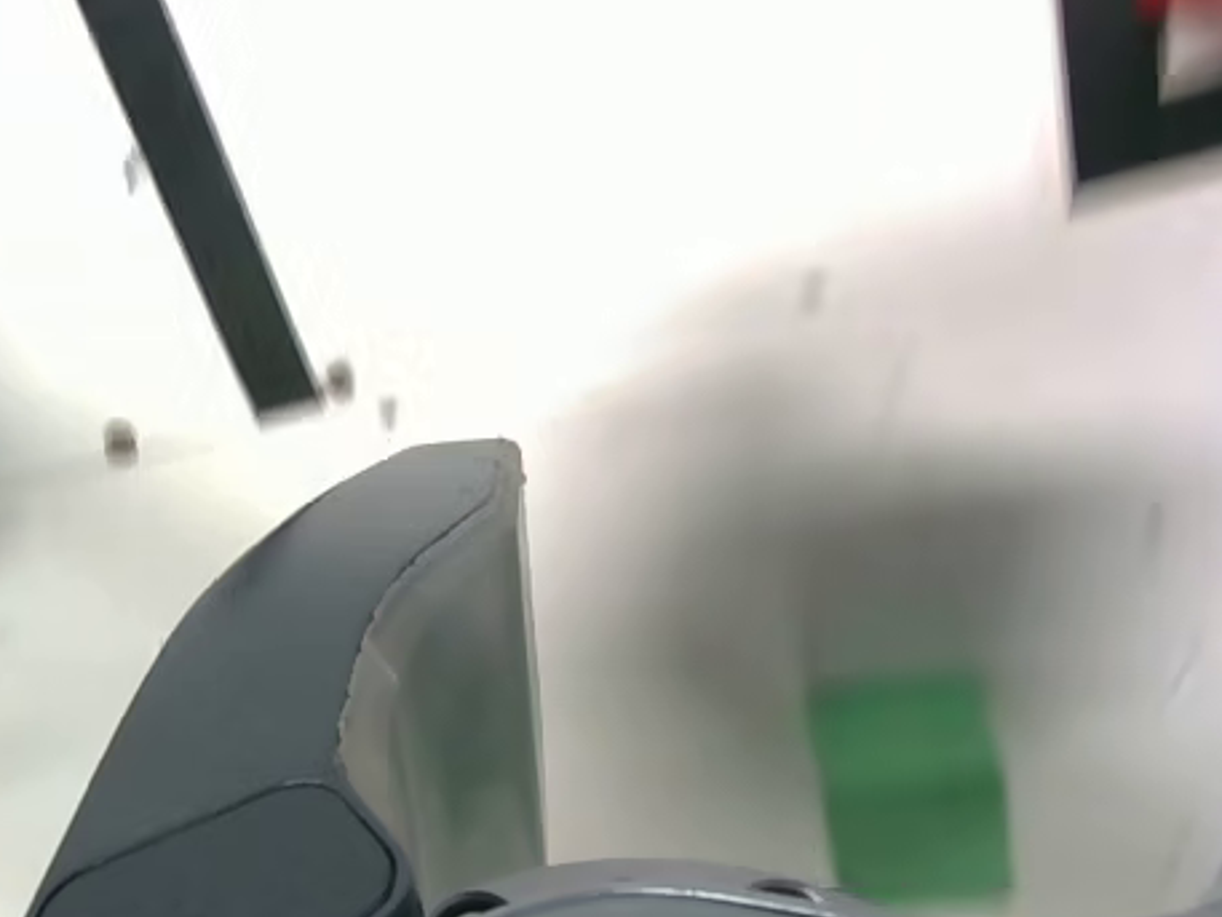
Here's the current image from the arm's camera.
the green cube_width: 4 centimetres
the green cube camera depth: 23 centimetres
